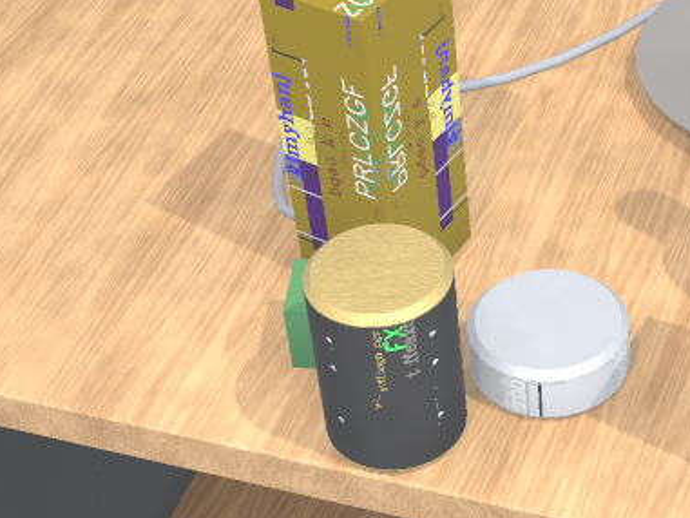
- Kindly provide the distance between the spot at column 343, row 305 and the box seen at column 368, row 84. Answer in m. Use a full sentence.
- Measured point to point, the spot at column 343, row 305 and the box seen at column 368, row 84 are 0.120 m apart.
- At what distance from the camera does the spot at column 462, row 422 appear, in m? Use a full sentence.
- The spot at column 462, row 422 sits 0.967 m from the camera.
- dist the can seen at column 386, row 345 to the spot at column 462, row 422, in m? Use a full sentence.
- The vector from the can seen at column 386, row 345 to the spot at column 462, row 422 has a length of 0.091 m.
